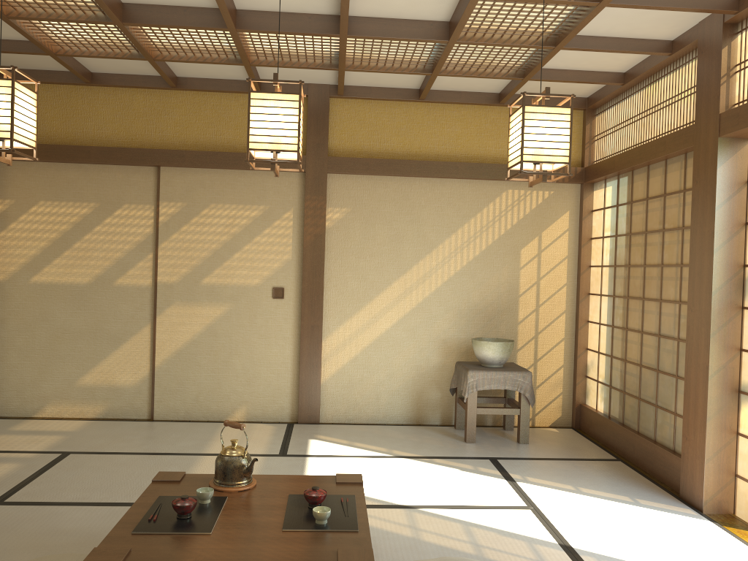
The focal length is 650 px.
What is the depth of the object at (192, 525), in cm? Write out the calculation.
Edge pixels: (132, 533), (226, 497)
Real span ≈ 41.8 cm
Apparent span = sqrt((226 - 132)^2 + (533 - 497)^2) = 101 px
Distance from the camera = focal length * real span / apparent span = 650 * 41.8 / 101 = 269.0 cm
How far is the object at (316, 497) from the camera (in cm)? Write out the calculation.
Edge pixels: (306, 500), (326, 491)
Real span ≈ 9.5 cm
Apparent span = sqrt((326 - 306)^2 + (500 - 491)^2) = 22 px
Distance from the camera = focal length * real span / apparent span = 650 * 9.5 / 22 = 280.7 cm
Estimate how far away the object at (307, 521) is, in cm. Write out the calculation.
Edge pixels: (285, 512), (356, 513)
Real span ≈ 30.1 cm
Apparent span = sqrt((356 - 285)^2 + (513 - 512)^2) = 71 px
Distance from the camera = focal length * real span / apparent span = 650 * 30.1 / 71 = 275.6 cm
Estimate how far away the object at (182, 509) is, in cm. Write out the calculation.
Edge pixels: (171, 503), (196, 503)
Real span ≈ 10.2 cm
Apparent span = 196 - 171 = 25 px
Distance from the camera = focal length * real span / apparent span = 650 * 10.2 / 25 = 265.2 cm
